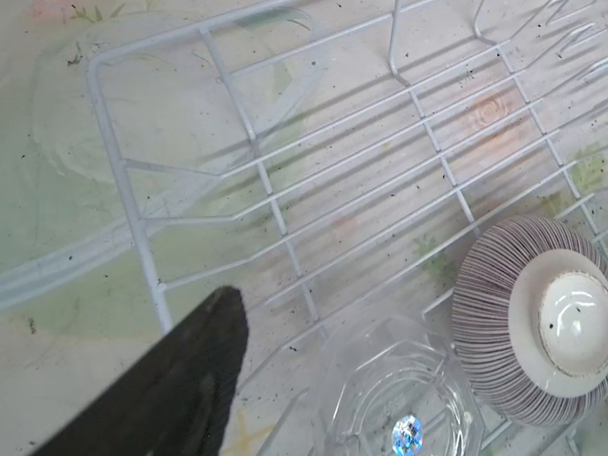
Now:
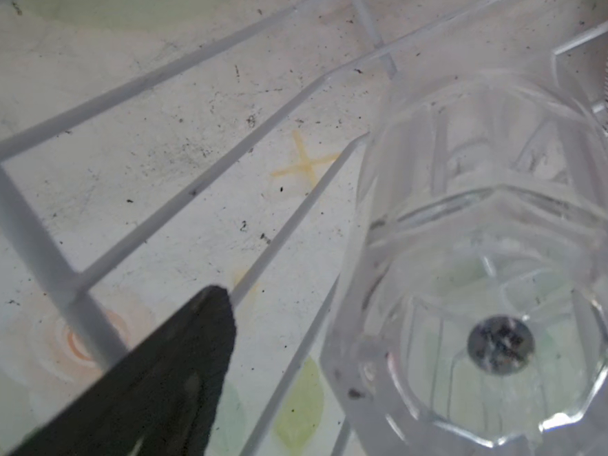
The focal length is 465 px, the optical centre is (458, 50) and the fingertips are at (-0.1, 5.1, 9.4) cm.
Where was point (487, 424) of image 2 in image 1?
out of view
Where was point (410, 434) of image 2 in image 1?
out of view
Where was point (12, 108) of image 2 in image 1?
out of view
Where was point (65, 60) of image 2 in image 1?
[58, 370]
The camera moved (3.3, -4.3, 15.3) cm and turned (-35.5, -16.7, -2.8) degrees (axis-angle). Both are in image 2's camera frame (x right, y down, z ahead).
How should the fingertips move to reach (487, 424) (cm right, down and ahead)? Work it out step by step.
In image 1: out of view, so can't triangulate
Depth by eye ~ 9.0 cm
Right of the camera ~ 0.6 cm
Down from the camera ~ 6.8 cm
Offset = (right, down, depth) - fingertips = (0.6, 6.8, 9.0) - (-0.1, 5.1, 9.4) = (0.7, 1.7, -0.4) cm
Between the fingers? maybe
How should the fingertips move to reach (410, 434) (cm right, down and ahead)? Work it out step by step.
In image 1: out of view, so can't triangulate
Depth by eye ~ 8.8 cm
Right of the camera ~ -0.9 cm
Down from the camera ~ 6.8 cm
Offset = (right, down, depth) - fingertips = (-0.9, 6.8, 8.8) - (-0.1, 5.1, 9.4) = (-0.8, 1.7, -0.6) cm
Between the fingers? maybe
